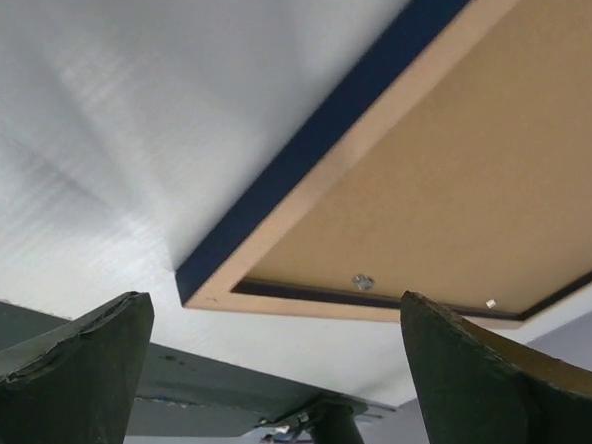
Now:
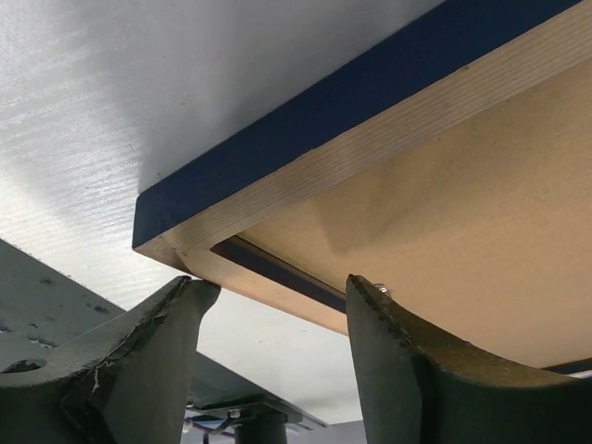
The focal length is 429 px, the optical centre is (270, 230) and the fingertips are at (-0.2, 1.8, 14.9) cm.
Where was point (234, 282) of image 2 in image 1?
[250, 304]
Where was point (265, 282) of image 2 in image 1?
[275, 300]
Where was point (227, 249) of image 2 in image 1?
[244, 287]
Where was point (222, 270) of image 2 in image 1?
[243, 302]
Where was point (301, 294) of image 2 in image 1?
[305, 300]
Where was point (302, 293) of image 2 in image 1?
[306, 299]
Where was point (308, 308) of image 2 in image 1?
[313, 308]
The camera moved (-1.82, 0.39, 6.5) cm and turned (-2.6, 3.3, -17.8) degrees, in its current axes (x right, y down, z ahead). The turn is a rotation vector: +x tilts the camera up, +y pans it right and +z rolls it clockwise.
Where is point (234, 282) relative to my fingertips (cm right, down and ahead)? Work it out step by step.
Same point in image 1: (250, 304)
Lens distortion: small
With the camera's turn undone = (250, 304) rotated by (2.6, -3.3, 17.8) degrees = (207, 271)
Parallax in x = 207 - 234 = -27 px
Pixels from centre = 207 - 270 = -63 px
Depth = (focal length * move right - pixels from centre * move ahead) / parallax = (429 * (-1.82) - (-63) * 6.5) / (-27) = (-780.78 - (-409.5)) / (-27) = -371.28 / (-27) = 13.8 cm
Right of the camera = (x - centre x) * depth / focal length = (234 - 270) * 13.8 / 429 = -1.2 cm
Down from the camera = (y - centre y) * depth / focal length = (282 - 230) * 13.8 / 429 = 1.7 cm
From the fingertips = (right, down, depth) - fingertips = (-1.2, 1.7, 13.8) - (-0.2, 1.8, 14.9) = (-1.0, -0.1, -1.1) cm
Would closing now pinch that exact spot? maybe
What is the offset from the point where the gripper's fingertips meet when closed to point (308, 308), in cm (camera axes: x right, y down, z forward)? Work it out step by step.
Same point in image 1: (313, 308)
Lens distortion: small
With the camera's turn undone = (313, 308) rotated by (2.6, -3.3, 17.8) degrees = (266, 294)
Parallax in x = 266 - 308 = -42 px
Pixels from centre = 266 - 270 = -4 px
Depth = (focal length * move right - pixels from centre * move ahead) / parallax = (429 * (-1.82) - (-4) * 6.5) / (-42) = (-780.78 - (-26)) / (-42) = -754.78 / (-42) = 18.0 cm
Right of the camera = (x - centre x) * depth / focal length = (308 - 270) * 18.0 / 429 = 1.6 cm
Down from the camera = (y - centre y) * depth / focal length = (308 - 230) * 18.0 / 429 = 3.3 cm
From the fingertips = (right, down, depth) - fingertips = (1.6, 3.3, 18.0) - (-0.2, 1.8, 14.9) = (1.8, 1.5, 3.1) cm
Would closing now pinch that exact spot? no
